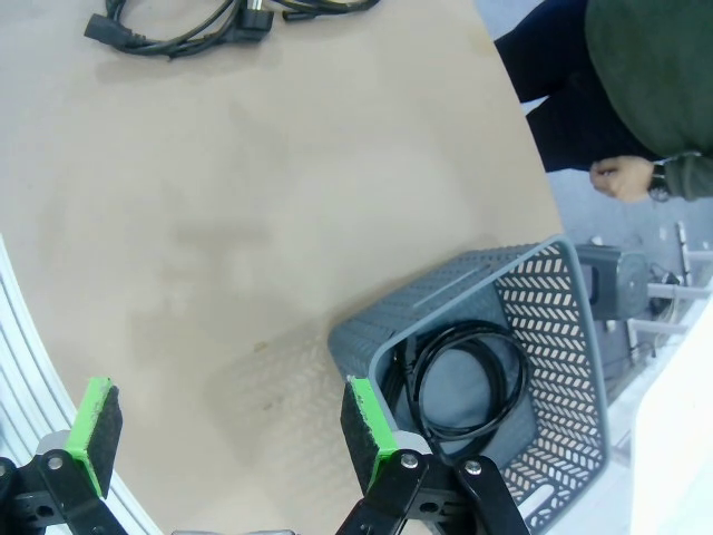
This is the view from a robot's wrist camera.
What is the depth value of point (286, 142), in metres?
Looks like 0.354 m.

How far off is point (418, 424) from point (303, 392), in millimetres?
Somewhere around 126 mm.

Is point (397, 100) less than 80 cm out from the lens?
yep

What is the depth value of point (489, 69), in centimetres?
That's 43.0 cm.

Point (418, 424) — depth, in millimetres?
398 mm or so.

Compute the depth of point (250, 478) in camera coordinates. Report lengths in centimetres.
About 34.8 cm.

